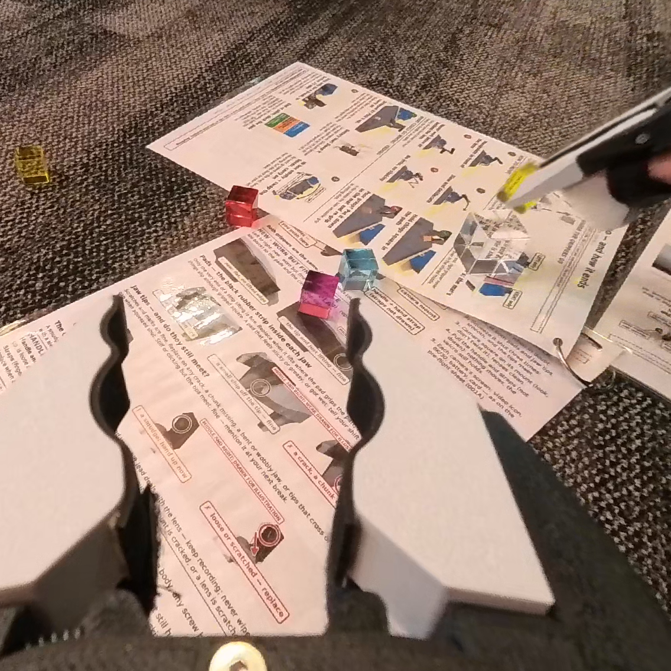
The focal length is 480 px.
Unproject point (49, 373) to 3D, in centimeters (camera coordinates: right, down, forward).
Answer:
(-6.0, 0.8, 9.0)

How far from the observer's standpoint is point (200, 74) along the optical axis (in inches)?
23.22

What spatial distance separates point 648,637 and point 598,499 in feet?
0.99

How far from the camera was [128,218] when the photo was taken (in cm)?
40.7

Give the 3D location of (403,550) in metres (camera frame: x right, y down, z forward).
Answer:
(0.008, 0.030, 0.069)

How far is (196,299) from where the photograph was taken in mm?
365

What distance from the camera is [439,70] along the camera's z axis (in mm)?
697

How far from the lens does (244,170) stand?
48.0 cm

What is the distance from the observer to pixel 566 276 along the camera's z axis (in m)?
0.46

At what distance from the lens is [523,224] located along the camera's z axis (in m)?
0.50

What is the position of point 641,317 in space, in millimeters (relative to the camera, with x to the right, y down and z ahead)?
(238, -13, 446)

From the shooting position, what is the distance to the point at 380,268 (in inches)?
16.87

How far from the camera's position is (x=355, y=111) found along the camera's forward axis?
59.0 centimetres
